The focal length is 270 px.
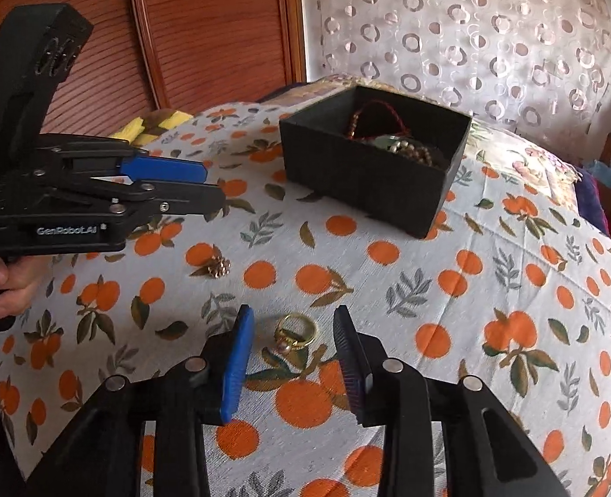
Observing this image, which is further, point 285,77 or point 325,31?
point 325,31

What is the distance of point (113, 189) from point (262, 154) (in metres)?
0.183

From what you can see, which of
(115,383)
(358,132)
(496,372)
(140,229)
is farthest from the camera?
(358,132)

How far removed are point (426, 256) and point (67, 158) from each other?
9.36 inches

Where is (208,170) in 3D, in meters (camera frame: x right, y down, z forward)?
(-0.096, -0.078, 0.251)

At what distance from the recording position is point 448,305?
142 mm

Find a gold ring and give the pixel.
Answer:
(295, 332)

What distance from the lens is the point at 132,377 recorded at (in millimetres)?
120

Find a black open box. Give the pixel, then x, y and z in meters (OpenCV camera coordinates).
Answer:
(366,178), at (0.040, -0.046, 0.173)

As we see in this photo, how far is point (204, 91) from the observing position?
0.823 metres

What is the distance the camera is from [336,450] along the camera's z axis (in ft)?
0.320

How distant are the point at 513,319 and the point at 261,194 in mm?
208

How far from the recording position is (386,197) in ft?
0.565

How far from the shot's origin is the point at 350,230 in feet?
0.609

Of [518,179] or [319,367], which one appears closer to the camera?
[319,367]

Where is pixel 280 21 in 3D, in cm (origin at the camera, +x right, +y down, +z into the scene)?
(-10.2, -103.6, 91.9)

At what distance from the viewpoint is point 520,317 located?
0.424 feet

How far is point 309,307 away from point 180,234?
0.380 ft

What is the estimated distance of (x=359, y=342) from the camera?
0.089m
